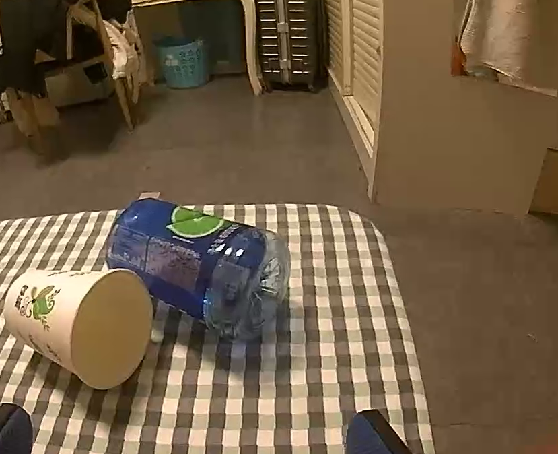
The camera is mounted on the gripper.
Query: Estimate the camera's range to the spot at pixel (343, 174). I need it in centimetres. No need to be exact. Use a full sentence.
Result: The spot at pixel (343, 174) appears at a camera distance of 150 cm.
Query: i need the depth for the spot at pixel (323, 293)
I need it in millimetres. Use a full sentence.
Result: The z-distance from the camera to the spot at pixel (323, 293) is 295 mm.
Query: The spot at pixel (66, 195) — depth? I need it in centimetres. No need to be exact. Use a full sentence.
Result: The spot at pixel (66, 195) sits 143 cm from the camera.
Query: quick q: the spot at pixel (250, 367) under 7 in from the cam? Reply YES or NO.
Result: NO.
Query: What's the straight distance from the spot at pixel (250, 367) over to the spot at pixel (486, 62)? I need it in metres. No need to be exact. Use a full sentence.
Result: Going straight from the spot at pixel (250, 367) to the spot at pixel (486, 62) covers 1.12 m.
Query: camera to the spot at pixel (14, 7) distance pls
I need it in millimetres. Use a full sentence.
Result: The distance between the lens and the spot at pixel (14, 7) is 1174 mm.
